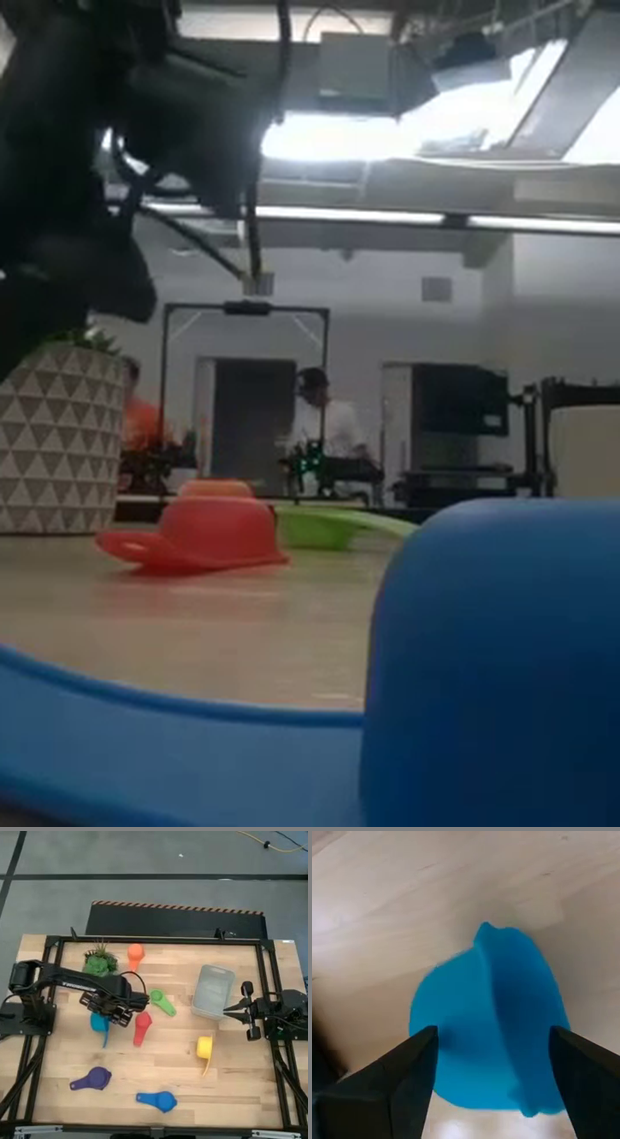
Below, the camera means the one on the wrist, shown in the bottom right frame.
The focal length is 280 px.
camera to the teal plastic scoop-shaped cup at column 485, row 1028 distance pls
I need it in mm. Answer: 109 mm
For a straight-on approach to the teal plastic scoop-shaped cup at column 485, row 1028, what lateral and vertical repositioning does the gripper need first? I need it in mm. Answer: left: 3 mm, up: 3 mm
